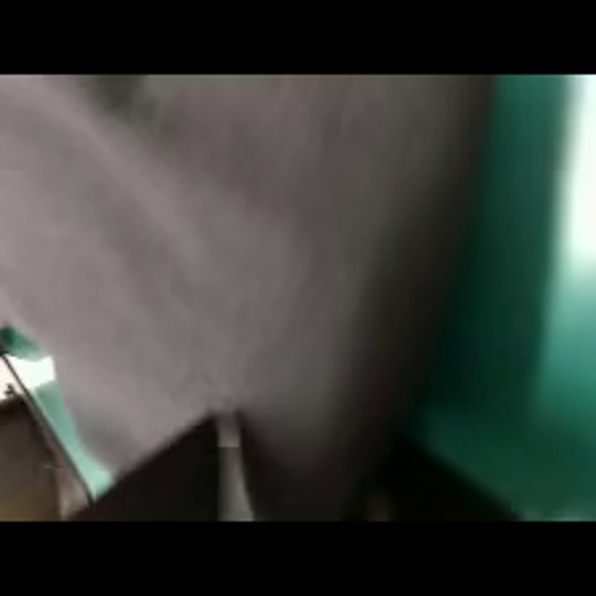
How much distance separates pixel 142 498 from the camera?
0.11 m

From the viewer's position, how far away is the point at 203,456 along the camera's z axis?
13.2 cm

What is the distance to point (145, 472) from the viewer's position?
0.12 meters

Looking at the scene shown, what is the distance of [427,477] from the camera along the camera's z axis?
0.403 ft
